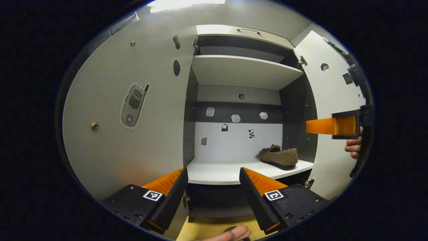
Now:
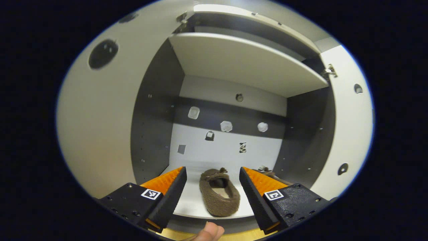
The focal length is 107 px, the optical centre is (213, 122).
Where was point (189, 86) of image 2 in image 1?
[202, 93]
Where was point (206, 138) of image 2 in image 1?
[222, 129]
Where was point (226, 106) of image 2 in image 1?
[233, 104]
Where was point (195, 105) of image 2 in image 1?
[210, 106]
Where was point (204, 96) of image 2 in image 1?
[216, 99]
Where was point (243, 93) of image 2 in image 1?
[244, 92]
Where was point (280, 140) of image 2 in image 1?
[281, 124]
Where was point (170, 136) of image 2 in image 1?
[194, 133]
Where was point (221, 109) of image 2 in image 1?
[230, 106]
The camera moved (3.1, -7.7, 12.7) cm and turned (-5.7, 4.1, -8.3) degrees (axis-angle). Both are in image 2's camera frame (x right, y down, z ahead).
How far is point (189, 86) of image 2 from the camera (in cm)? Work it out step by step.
Match in image 1: (202, 93)
Lens distortion: too large to triangulate
Estimated depth ~ 39.5 cm
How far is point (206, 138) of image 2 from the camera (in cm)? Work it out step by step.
Match in image 1: (222, 129)
Lens distortion: small
Without the rotation = (222, 129) rotated by (5.7, -4.1, 8.3) degrees = (214, 119)
Parallax in y = 119 - 138 = -19 px
Pixels from centre = 119 - 122 = -3 px
Depth = (focal length * move down - pixels from centre * move ahead) / parallax = (107 * (-7.7) - (-3) * 12.7) / (-19) = (-823.9 - (-38.1)) / (-19) = -785.8 / (-19) = 41.4 cm
